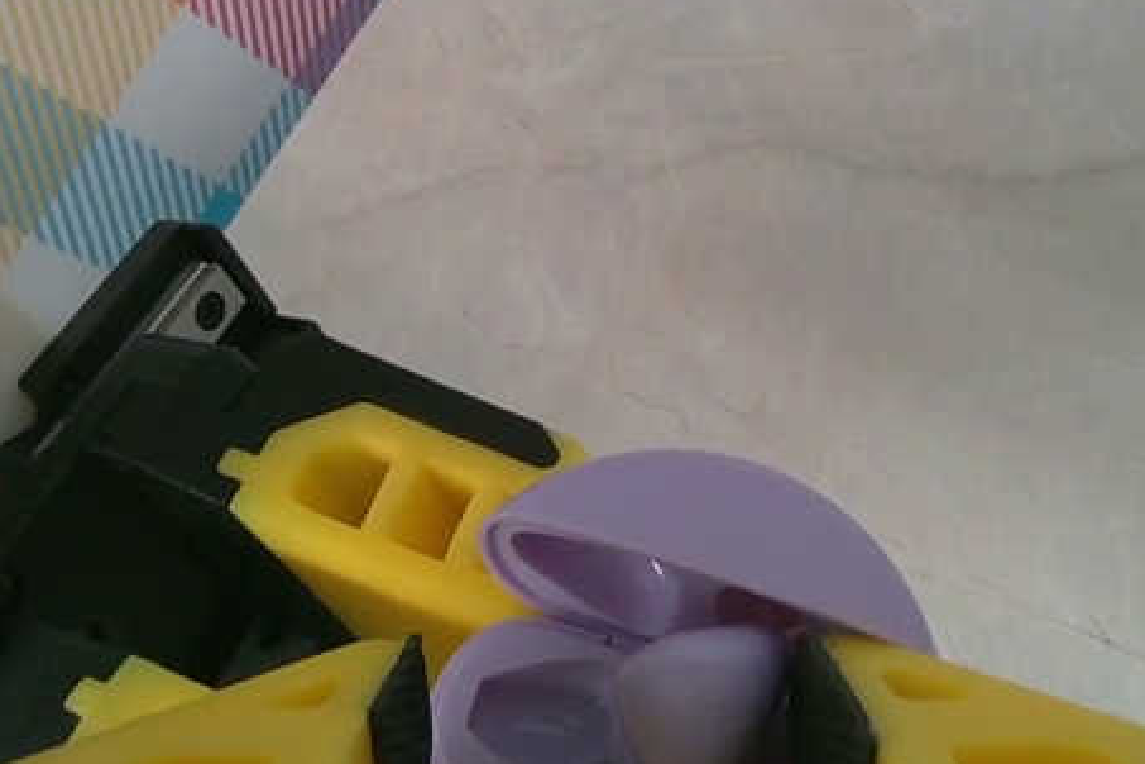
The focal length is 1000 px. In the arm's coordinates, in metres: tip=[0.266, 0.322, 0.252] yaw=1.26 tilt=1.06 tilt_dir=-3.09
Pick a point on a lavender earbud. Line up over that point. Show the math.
Lavender earbud: pixel (693, 704)
Where the gripper would land: (616, 691)
Offset right in the image ~ 0.008 m
Offset up in the image ~ -0.002 m
Image right, in the arm's axes = (cos(yaw), sin(yaw)) = (cos(1.26), sin(1.26)) = (0.306, 0.952)
Image up, in the arm's axes = (-sin(yaw), cos(yaw)) = (-0.952, 0.306)
Move = offset right * image right + offset up * image up = 0.008 * (0.306, 0.952) + (-0.002) * (-0.952, 0.306) = (0.004, 0.007) m
Goal = tip + move = (0.266, 0.322) + (0.004, 0.007) = (0.270, 0.329) m
Distance to move = sqrt(0.004**2 + 0.007**2) = 0.008 m
Already lined up (within 0.02 m)? 0.008 < 0.02, so yes
